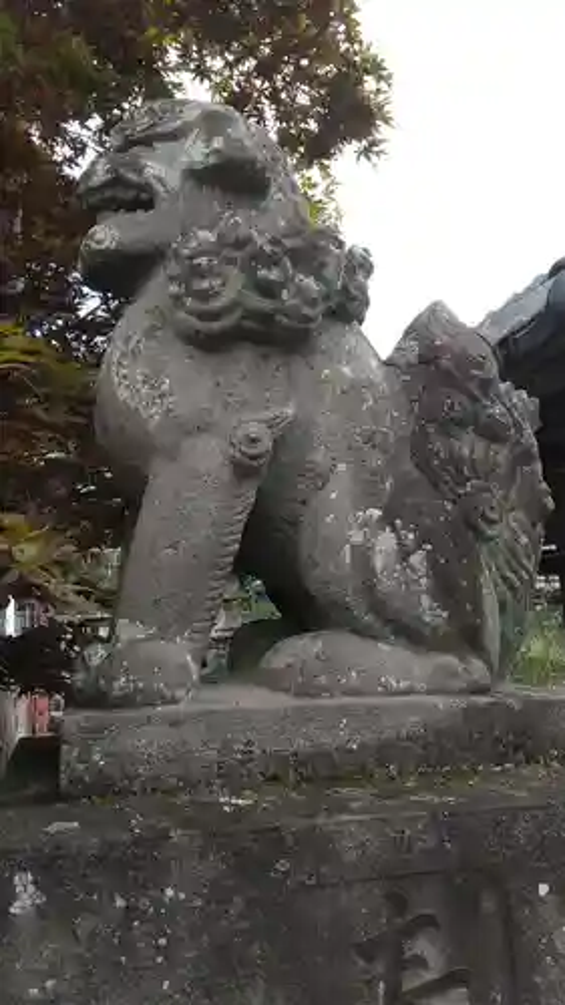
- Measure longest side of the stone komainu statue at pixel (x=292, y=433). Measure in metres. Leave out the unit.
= 0.88
